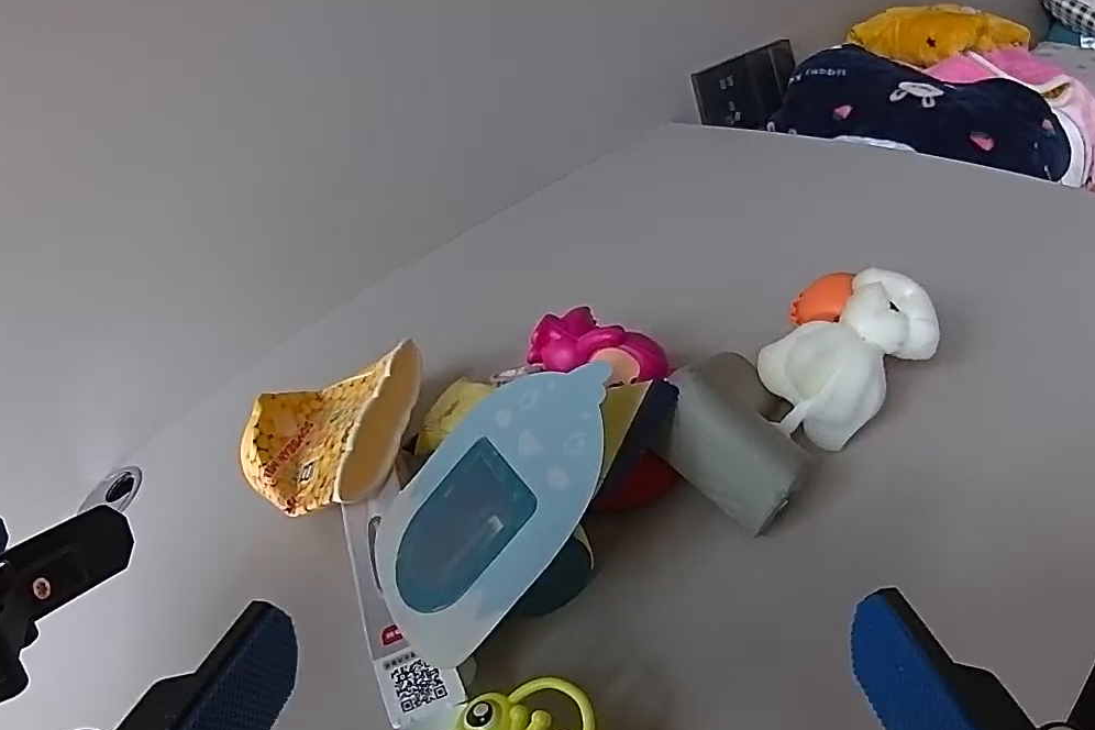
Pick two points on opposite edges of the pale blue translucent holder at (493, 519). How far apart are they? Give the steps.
Physical size ~ 10.6 cm
Edges: (395, 621), (609, 369)
Apparent size = sqrt((609 - 395)**2 + (621 - 369)**2) = 331 px
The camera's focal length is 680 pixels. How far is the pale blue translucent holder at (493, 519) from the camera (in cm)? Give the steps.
Depth = focal length * physical size / apparent size = 680 * 10.6 / 331 = 21.8 cm
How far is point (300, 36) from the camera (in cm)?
38.3
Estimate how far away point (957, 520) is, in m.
0.20
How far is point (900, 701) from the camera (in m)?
0.09
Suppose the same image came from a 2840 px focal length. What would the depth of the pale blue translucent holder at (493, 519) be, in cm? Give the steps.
Depth = focal length * physical size / apparent size = 2840 * 10.6 / 331 = 90.9 cm
